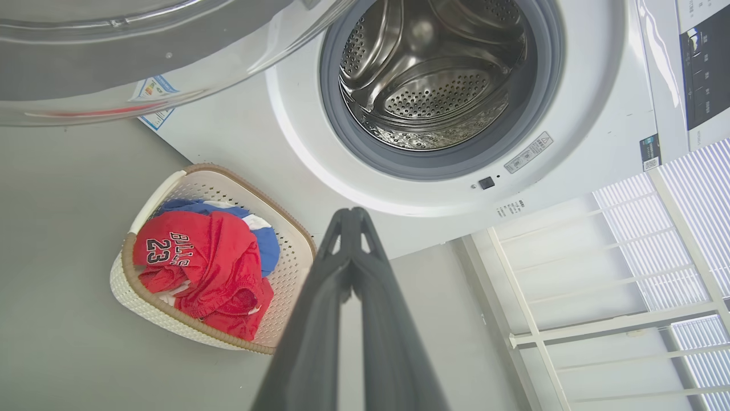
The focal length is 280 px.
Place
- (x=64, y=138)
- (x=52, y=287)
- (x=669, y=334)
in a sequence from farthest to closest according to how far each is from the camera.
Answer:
(x=669, y=334), (x=64, y=138), (x=52, y=287)

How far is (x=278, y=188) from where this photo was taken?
57.0cm

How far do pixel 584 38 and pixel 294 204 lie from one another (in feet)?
1.784

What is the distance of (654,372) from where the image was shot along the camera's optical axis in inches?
49.02

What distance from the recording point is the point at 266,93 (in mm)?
439

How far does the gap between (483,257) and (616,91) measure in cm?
184.6

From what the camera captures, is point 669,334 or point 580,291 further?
point 580,291

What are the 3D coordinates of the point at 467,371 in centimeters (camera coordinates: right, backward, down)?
(47.7, -124.0, 78.2)

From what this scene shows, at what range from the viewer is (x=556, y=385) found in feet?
5.019

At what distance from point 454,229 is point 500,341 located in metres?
1.544

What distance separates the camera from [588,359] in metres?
1.454

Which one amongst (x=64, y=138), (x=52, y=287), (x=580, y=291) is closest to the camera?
(x=52, y=287)

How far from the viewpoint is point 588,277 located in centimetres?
154.5

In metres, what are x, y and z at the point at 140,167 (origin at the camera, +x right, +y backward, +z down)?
(-0.407, -0.506, -0.056)

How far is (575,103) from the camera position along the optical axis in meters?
0.399

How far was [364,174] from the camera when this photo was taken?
1.769 feet

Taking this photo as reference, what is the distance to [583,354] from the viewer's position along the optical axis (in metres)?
1.472

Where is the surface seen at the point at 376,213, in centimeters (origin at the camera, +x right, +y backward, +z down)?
(3.0, -57.2, 3.2)

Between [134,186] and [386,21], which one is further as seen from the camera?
[386,21]

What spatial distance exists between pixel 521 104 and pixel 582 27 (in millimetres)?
115

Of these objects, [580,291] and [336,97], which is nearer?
[336,97]

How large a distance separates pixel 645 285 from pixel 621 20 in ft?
5.263

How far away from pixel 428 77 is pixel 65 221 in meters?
0.809
